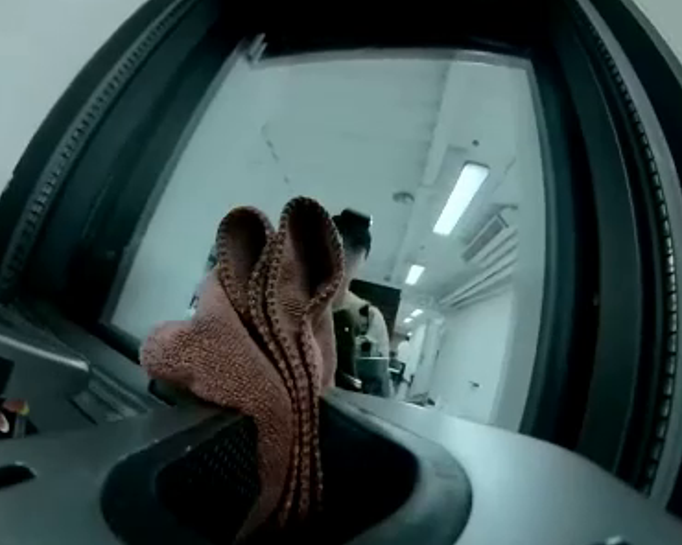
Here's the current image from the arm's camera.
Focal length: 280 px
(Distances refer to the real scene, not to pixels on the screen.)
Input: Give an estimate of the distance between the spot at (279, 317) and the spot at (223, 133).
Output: 69 centimetres
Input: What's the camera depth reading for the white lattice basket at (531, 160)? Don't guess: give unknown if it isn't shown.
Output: unknown
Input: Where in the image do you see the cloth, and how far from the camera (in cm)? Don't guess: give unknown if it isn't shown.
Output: (264, 324), 9 centimetres
